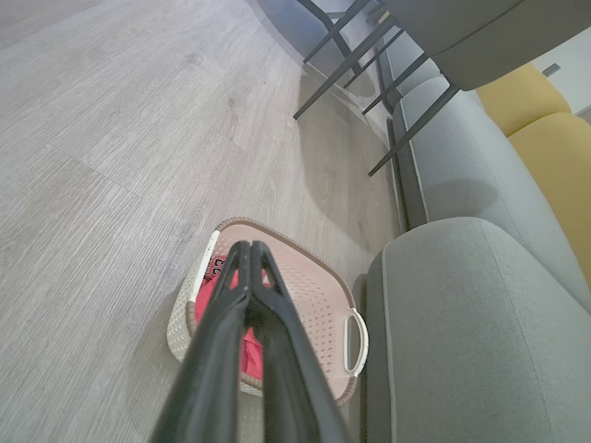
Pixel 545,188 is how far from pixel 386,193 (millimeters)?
917 mm.
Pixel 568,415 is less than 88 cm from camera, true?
Yes.
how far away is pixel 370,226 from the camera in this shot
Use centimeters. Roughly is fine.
104 cm.
